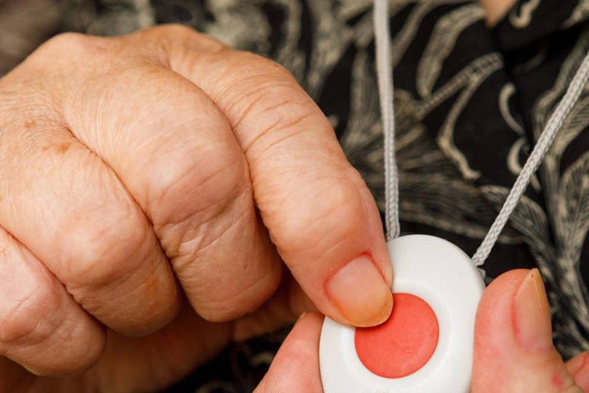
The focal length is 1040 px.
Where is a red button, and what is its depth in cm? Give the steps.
Pixel: (399, 339)
Edge pixels: (367, 368), (432, 309)
Size in the image = √((432 - 367)² + (368 - 309)²) = 88 px
Real size ≈ 2.0 cm
Depth = focal length · real size / size in the image = 1040 · 2.0 / 88 = 23.6 cm
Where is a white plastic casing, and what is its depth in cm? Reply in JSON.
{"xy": [431, 382], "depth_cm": 22.5}
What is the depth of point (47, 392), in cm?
30.8
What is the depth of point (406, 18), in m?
0.294
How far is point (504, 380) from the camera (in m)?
0.214
